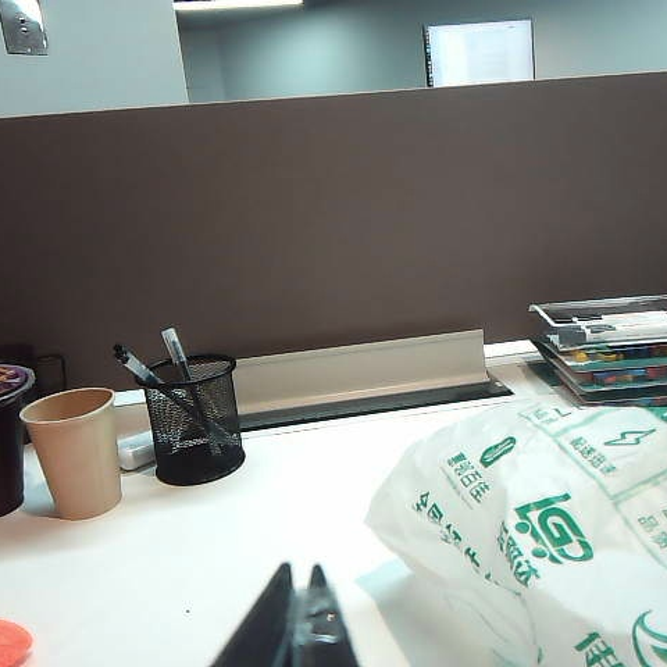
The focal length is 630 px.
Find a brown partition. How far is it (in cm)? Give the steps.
Location: (349, 236)
Opposite edges: (333, 96), (350, 343)
Apparent span = sqrt((350 - 333)^2 + (343 - 96)^2) = 248 px
True span: about 29.1 cm
Distance from the camera = focal length * true span / apparent span = 630 * 29.1 / 248 = 73.9 cm
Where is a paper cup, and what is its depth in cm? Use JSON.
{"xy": [74, 452], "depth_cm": 50.4}
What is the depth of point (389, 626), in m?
0.378
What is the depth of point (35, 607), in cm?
42.0
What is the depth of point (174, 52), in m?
2.315
